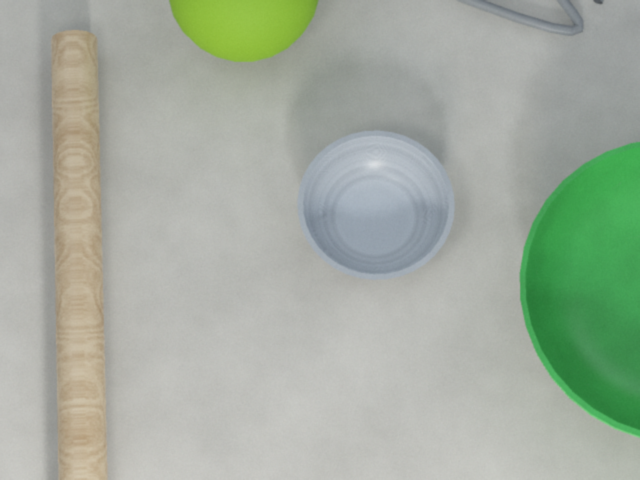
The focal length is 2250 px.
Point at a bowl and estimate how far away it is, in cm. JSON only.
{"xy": [376, 205], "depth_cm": 119.9}
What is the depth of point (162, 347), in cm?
117.9
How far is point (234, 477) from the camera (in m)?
1.16
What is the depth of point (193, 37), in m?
1.19
